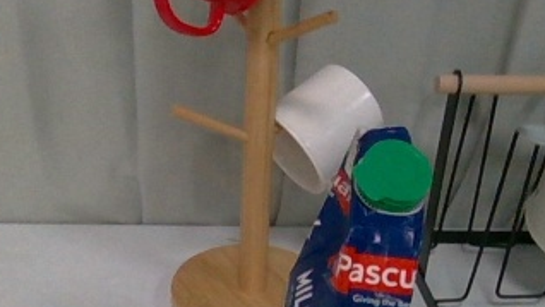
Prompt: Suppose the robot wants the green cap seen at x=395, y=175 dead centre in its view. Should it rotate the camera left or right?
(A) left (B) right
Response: B

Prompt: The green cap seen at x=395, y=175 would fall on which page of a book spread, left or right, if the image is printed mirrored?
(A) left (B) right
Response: A

